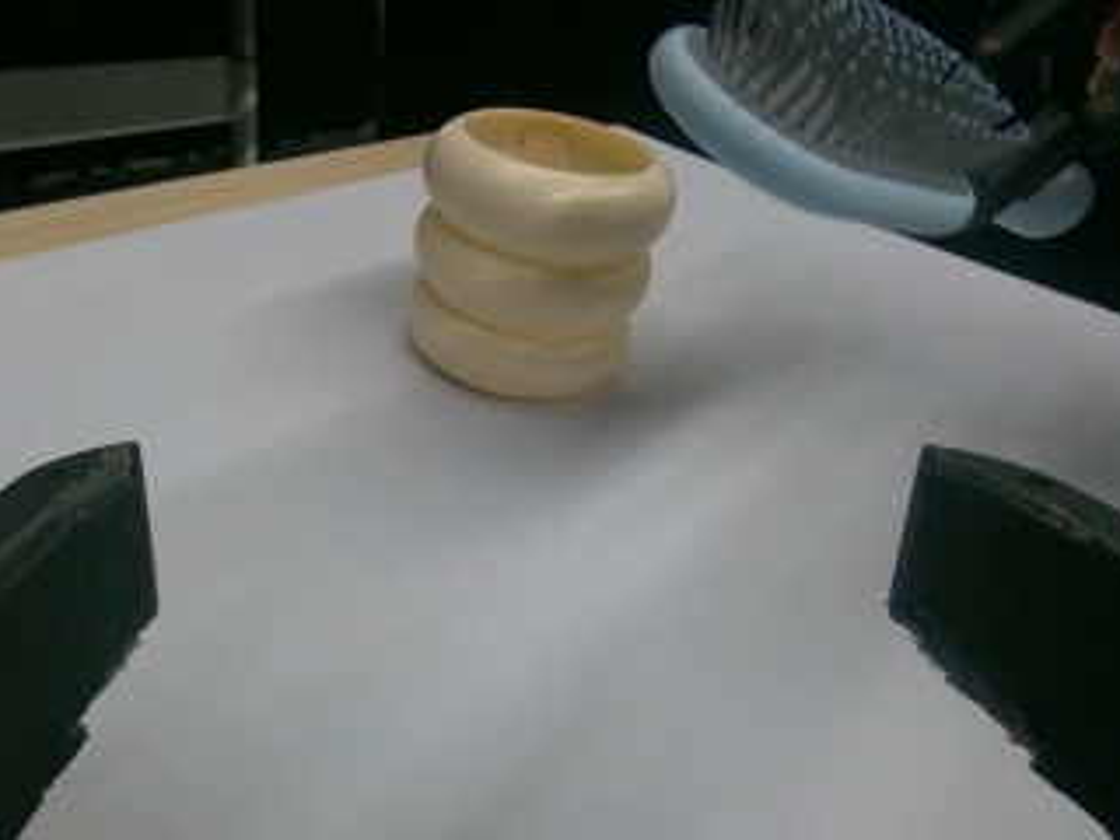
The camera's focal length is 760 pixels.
the cream holder at (544,218) span across (cm): 9.7
camera-to-brush at (883,166) distance (cm): 20.1
the cream holder at (544,218) z-depth (cm): 27.3
